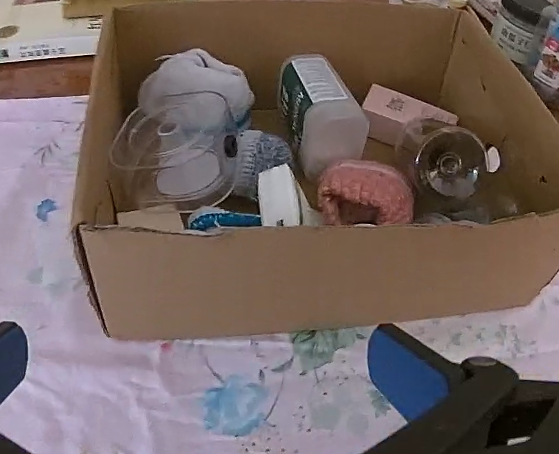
Would you say the surface at (466, 168) or the surface at (252, 273) is farther from the camera?
the surface at (466, 168)
Would you say the surface at (22, 26) or the surface at (211, 309) is farther from the camera?
the surface at (22, 26)
Would you say the surface at (255, 259) or the surface at (196, 395) is farther from the camera?
the surface at (196, 395)
Tell me the distance from the viewpoint to the surface at (79, 435). Answer in mm.
260 millimeters
